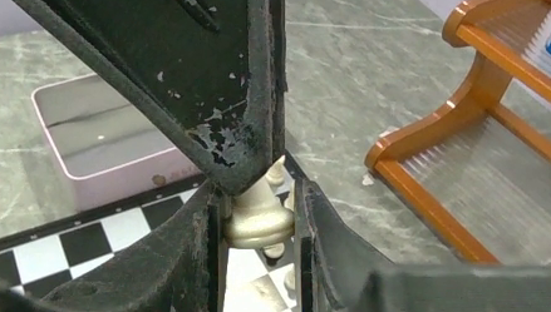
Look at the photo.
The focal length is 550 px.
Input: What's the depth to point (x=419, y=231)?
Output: Approximately 0.48m.
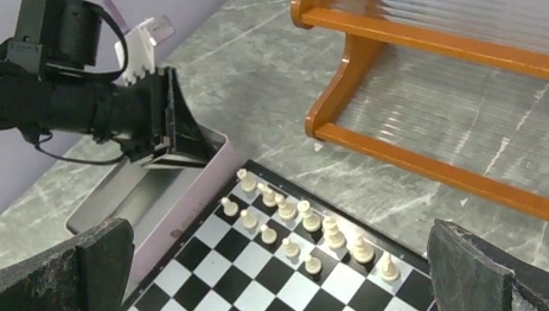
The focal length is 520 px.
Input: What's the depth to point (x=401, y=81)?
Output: Approximately 0.63m.
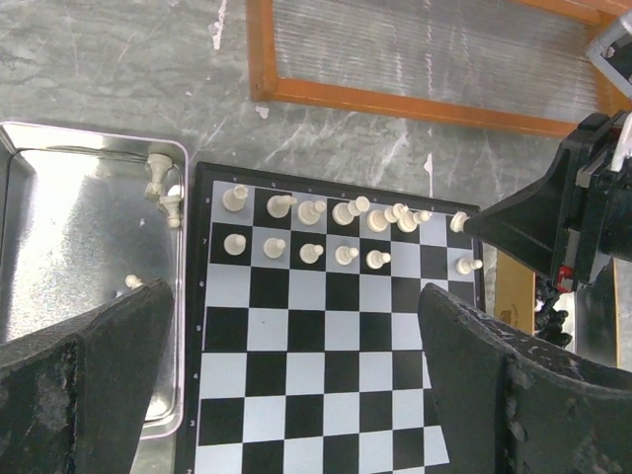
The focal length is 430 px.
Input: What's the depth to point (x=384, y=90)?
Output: Approximately 0.43m.
